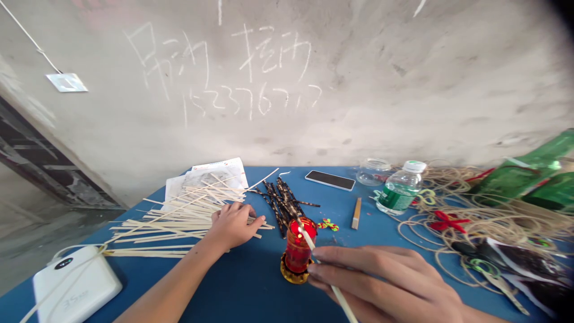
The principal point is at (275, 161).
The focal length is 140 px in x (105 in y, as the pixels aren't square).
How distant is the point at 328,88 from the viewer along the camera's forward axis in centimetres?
48.0

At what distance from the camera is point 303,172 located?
1.909 ft

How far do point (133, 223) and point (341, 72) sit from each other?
0.814m

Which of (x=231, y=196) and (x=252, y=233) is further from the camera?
(x=231, y=196)

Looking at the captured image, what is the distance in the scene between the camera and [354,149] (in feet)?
2.025

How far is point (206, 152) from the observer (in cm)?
69.2

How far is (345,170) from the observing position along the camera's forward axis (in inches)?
23.70

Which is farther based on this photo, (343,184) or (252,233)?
(343,184)

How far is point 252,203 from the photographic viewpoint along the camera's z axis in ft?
1.393

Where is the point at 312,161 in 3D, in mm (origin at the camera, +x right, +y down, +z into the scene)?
(176, 0, 669)

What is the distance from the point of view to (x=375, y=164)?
1.452 ft

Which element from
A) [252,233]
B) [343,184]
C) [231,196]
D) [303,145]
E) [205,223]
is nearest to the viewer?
[252,233]

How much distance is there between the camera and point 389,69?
432 millimetres

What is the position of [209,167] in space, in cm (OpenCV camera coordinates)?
(-31.0, 4.2, 66.0)

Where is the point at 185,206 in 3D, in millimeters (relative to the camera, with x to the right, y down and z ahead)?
(-260, 173, 407)

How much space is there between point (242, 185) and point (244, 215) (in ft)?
0.719

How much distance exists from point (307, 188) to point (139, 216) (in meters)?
0.493

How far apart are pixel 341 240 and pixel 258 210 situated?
216mm

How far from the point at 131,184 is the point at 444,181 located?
1.533 m

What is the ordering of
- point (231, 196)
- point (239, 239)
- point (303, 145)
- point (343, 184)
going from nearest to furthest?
point (239, 239) → point (231, 196) → point (343, 184) → point (303, 145)

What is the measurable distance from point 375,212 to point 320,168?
0.288 meters

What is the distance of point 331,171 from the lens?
0.588 metres

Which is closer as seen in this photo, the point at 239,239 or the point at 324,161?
the point at 239,239
